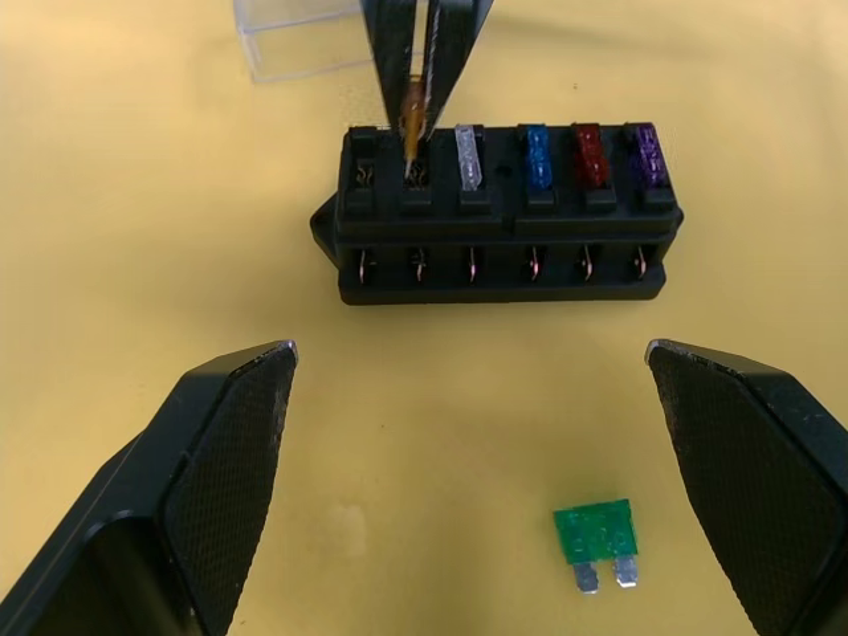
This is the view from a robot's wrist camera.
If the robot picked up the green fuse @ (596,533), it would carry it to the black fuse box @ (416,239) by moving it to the left in the frame.
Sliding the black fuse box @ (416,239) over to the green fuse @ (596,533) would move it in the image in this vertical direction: down.
